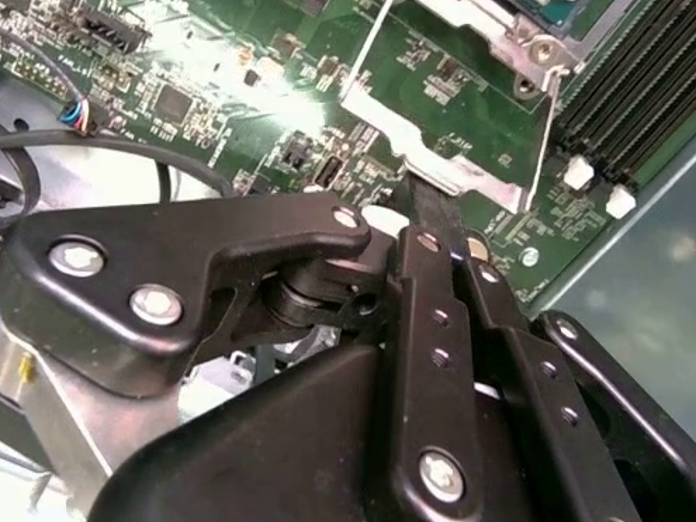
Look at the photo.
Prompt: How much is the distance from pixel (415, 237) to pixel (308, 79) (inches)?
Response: roughly 3.7 in

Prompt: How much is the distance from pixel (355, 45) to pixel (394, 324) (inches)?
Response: roughly 4.9 in

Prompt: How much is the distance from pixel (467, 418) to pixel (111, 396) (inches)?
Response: roughly 1.8 in

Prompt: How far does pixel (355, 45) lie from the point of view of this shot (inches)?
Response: Depth: 7.3 in.

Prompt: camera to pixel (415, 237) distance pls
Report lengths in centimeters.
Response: It's about 12.2 cm away.

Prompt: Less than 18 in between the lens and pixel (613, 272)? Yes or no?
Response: yes

